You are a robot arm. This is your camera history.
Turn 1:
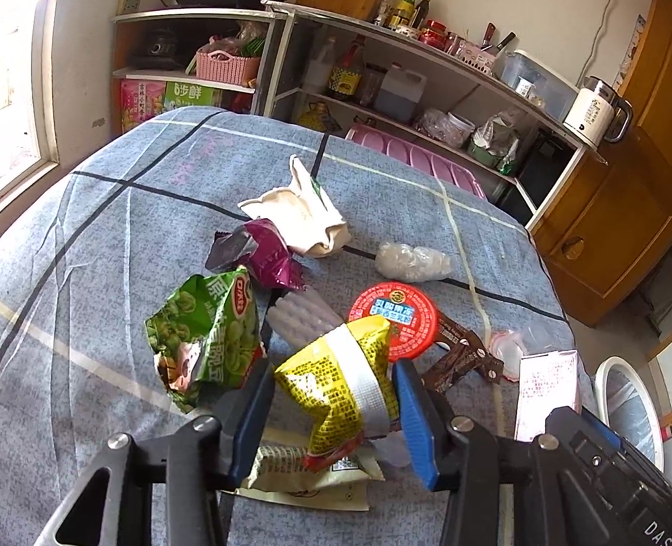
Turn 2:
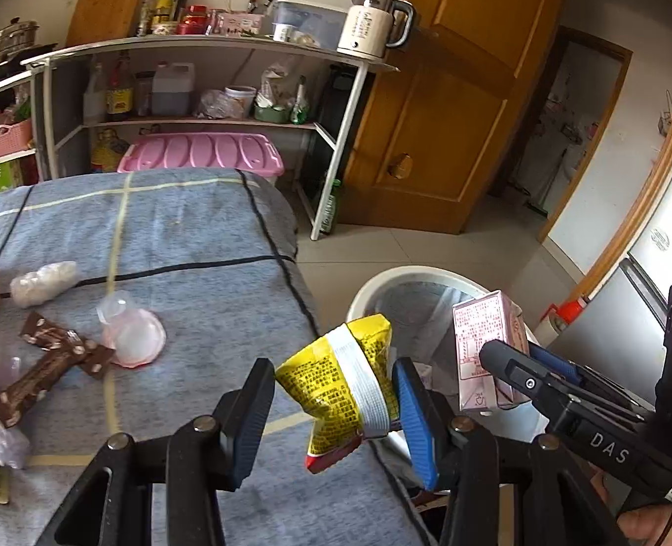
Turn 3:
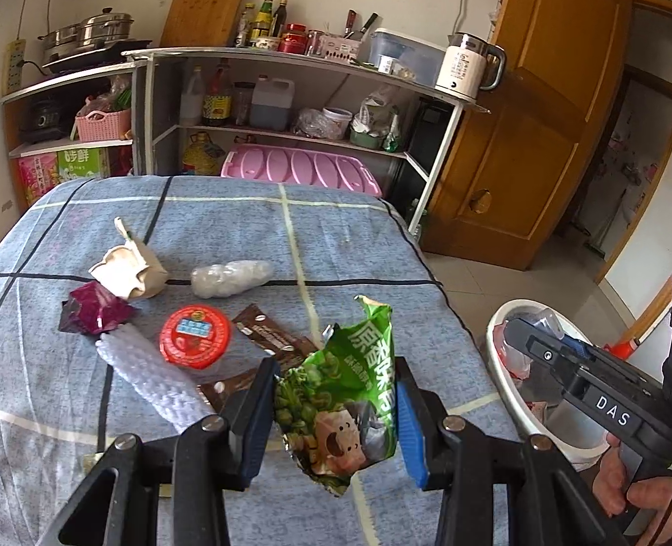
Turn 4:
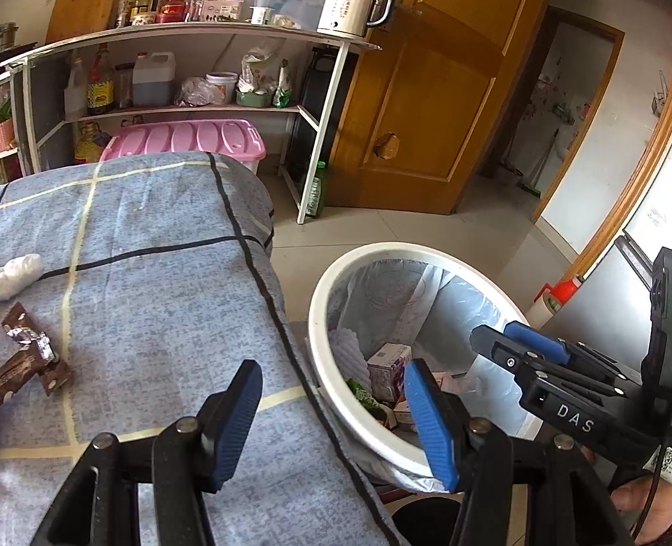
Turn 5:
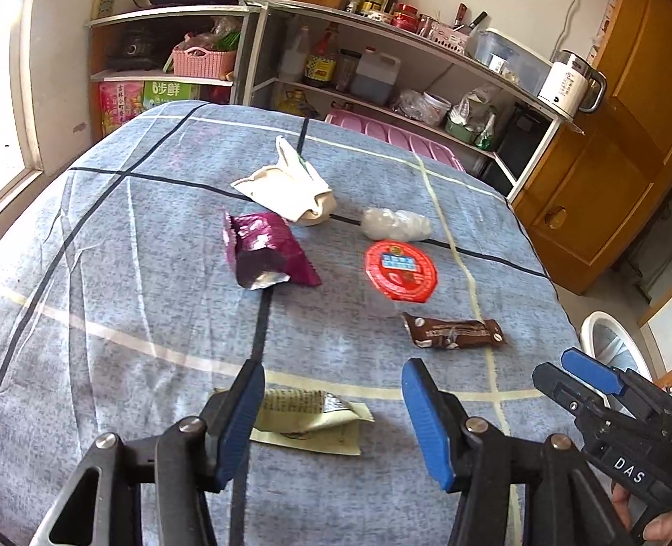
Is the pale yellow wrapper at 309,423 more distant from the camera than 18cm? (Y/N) N
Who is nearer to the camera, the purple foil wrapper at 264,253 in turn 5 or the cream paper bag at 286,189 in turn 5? The purple foil wrapper
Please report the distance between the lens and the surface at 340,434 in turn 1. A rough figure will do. 10cm
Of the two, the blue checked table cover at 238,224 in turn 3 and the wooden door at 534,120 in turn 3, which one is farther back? The wooden door
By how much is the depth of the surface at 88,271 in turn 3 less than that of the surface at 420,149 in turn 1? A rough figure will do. 86cm
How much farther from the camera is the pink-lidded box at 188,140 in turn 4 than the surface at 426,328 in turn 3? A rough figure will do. 55cm
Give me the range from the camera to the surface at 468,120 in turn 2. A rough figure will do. 114cm
